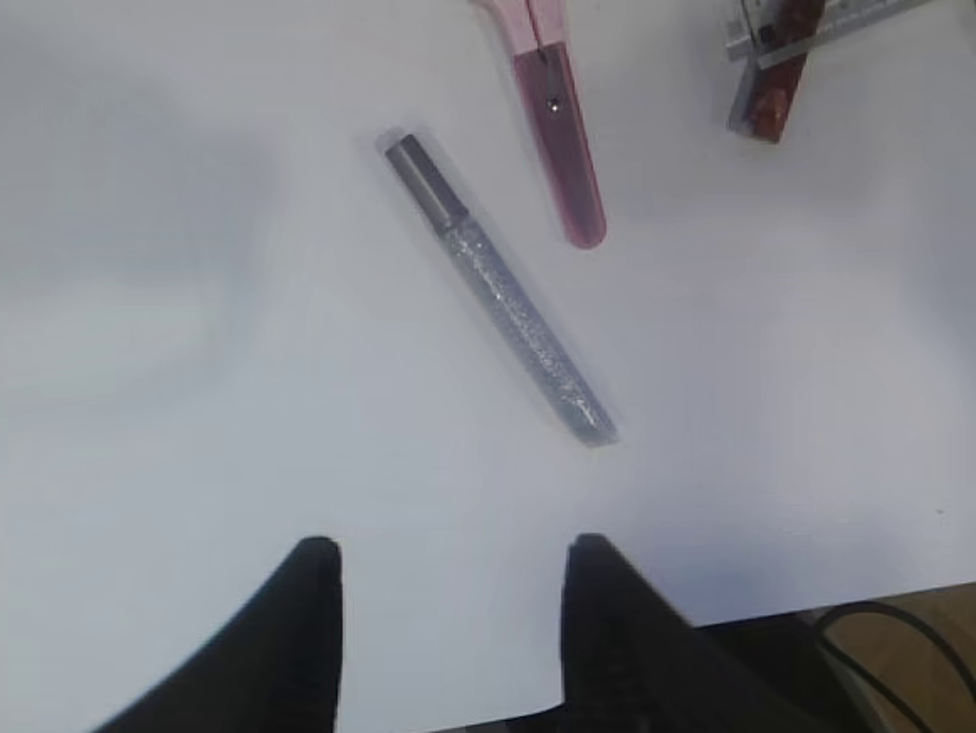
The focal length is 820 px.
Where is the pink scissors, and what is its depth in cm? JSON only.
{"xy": [551, 121], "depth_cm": 28.4}
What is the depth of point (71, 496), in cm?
28.3
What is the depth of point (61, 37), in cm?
26.1
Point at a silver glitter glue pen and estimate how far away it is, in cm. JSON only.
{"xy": [469, 247], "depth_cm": 28.1}
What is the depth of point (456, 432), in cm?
30.1
